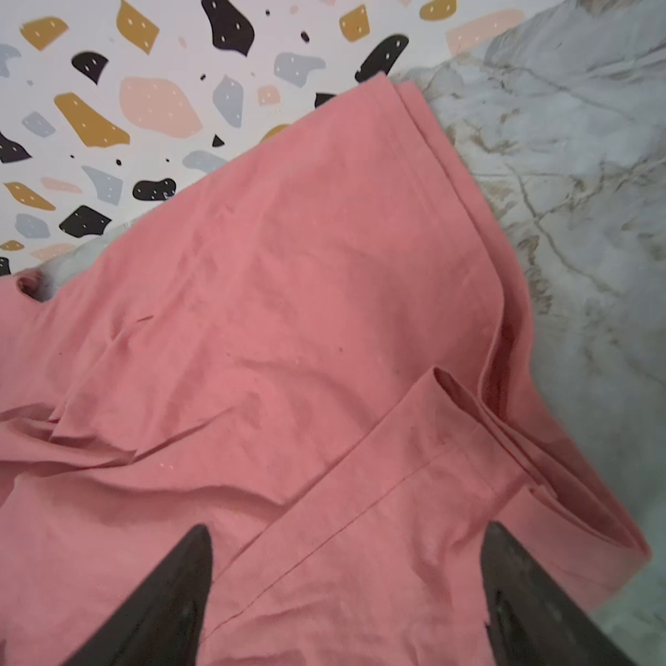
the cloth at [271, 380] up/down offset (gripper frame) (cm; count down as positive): 4.9
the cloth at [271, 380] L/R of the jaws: left
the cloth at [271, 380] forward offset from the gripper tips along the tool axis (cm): 14.1
